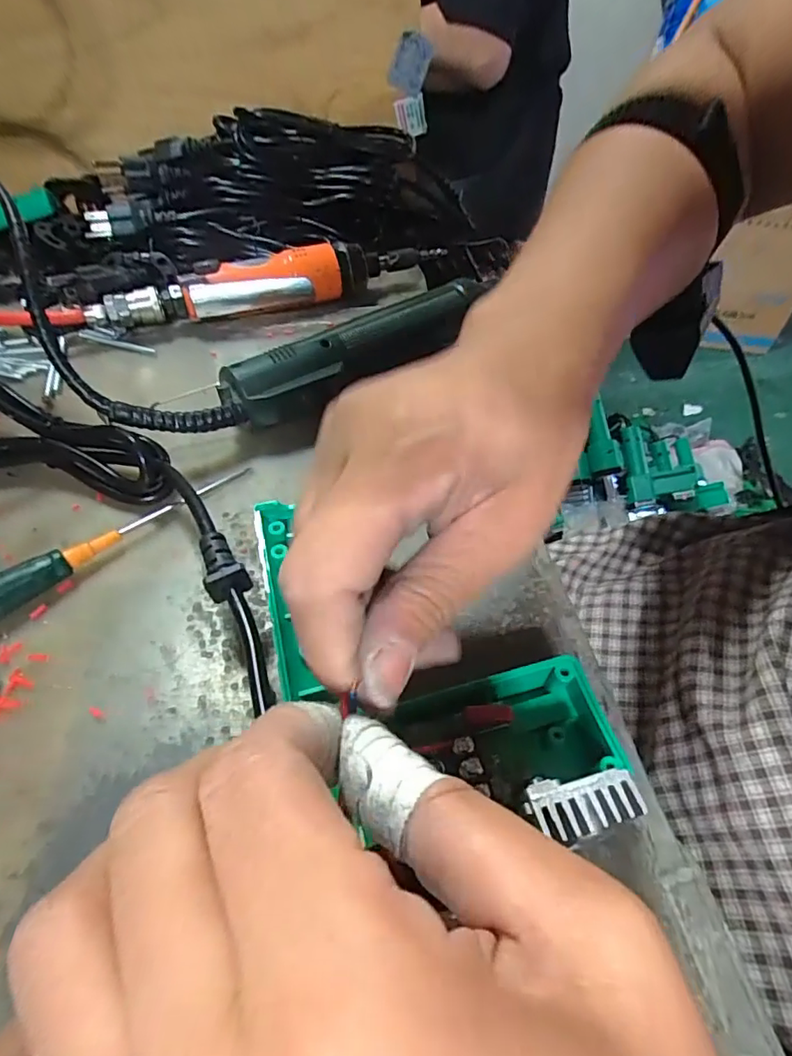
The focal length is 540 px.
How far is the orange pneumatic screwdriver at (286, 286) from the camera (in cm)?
40.9
